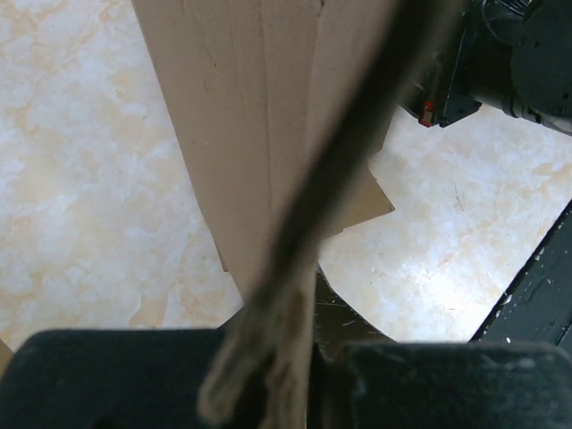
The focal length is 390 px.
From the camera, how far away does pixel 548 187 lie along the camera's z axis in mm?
415

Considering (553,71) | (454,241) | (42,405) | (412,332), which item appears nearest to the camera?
(42,405)

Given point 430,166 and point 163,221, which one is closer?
point 163,221

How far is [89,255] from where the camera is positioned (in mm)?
373

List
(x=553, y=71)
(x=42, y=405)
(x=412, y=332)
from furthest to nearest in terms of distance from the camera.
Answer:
1. (x=412, y=332)
2. (x=553, y=71)
3. (x=42, y=405)

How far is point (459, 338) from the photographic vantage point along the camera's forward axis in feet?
1.21

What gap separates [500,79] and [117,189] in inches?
13.62

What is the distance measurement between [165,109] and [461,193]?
33.1 cm

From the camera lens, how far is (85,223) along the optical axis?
381 mm

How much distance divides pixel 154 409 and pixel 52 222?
1.348ft

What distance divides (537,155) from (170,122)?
0.41 m

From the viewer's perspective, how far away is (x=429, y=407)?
0.097ft

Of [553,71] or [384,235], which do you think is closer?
[553,71]

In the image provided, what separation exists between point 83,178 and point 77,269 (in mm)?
92

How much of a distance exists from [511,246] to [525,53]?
0.28m

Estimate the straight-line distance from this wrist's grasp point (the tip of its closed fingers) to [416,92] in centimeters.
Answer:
21.4

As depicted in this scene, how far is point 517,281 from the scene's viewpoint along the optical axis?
0.39 meters

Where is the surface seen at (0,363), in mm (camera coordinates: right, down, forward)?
(-231, 120, 317)

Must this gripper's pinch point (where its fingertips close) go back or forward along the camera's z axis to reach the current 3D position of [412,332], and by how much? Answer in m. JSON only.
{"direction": "forward", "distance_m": 0.219}

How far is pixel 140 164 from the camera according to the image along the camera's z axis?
0.40m

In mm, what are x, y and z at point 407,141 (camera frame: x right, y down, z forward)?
(134, -81, 422)

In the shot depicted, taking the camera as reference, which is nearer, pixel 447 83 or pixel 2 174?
pixel 447 83

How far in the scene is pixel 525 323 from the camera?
371 millimetres

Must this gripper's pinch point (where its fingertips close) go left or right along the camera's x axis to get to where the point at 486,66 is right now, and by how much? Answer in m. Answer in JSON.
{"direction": "right", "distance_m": 0.123}

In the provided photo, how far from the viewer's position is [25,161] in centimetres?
39.5

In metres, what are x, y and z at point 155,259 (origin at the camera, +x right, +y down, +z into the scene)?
(-0.126, 0.043, 0.375)

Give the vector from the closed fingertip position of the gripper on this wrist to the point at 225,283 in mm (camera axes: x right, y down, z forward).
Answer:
(-63, 47, 223)
